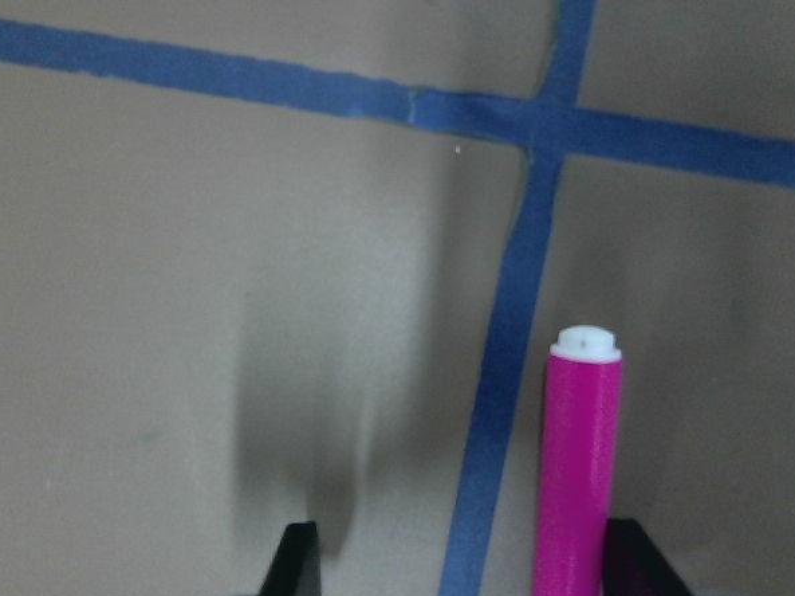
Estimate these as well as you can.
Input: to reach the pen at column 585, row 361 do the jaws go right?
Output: Yes
